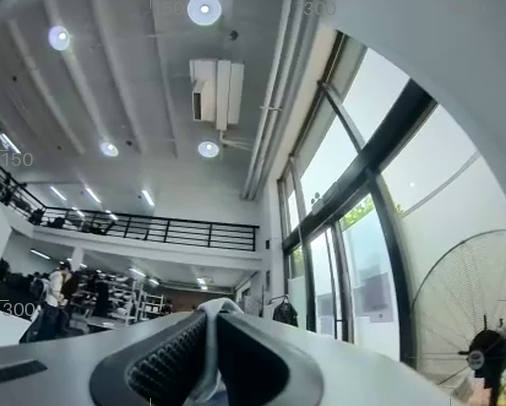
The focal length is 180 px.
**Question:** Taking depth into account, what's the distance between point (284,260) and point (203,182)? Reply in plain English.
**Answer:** 355 cm

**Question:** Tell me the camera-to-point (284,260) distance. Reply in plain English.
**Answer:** 387 cm.

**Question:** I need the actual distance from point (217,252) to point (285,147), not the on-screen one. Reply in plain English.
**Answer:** Best guess: 301 cm.

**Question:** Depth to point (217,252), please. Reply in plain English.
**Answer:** Looks like 456 cm.

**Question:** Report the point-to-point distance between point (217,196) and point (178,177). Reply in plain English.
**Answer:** 146 cm or so.

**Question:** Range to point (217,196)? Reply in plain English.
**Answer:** 576 cm, roughly.

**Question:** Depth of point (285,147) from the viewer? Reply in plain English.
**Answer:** Approximately 410 cm.

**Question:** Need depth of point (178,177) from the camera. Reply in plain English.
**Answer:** Close to 570 cm.

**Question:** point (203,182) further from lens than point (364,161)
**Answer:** Yes

